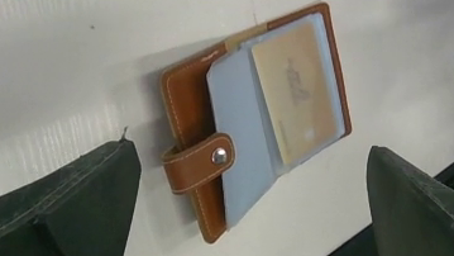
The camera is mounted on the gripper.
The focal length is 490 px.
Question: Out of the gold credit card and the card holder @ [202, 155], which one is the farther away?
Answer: The gold credit card

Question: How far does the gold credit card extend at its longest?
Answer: 8.5 centimeters

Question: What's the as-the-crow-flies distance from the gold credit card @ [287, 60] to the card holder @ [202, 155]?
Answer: 10.4 centimeters

